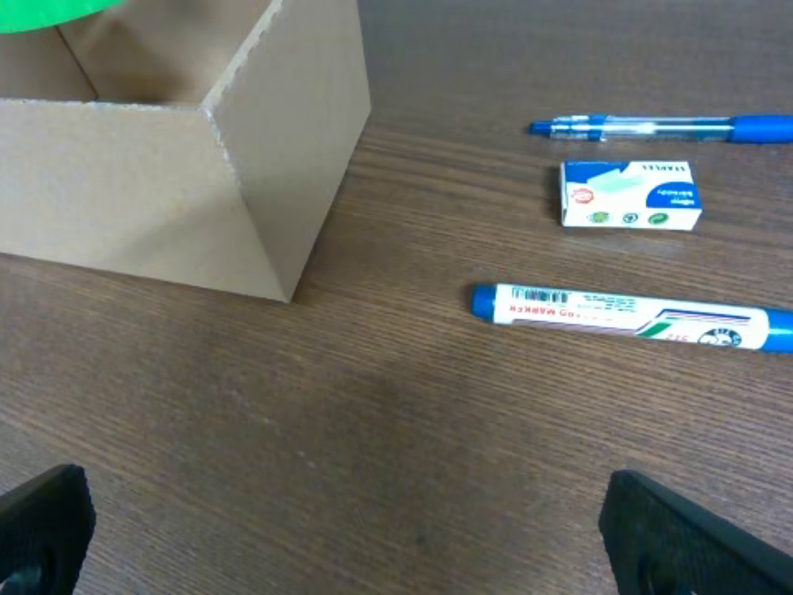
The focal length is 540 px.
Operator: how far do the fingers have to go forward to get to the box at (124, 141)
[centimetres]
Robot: 10.4
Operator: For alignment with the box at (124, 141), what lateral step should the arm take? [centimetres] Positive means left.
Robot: +7.3
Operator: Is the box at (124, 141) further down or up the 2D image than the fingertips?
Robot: up
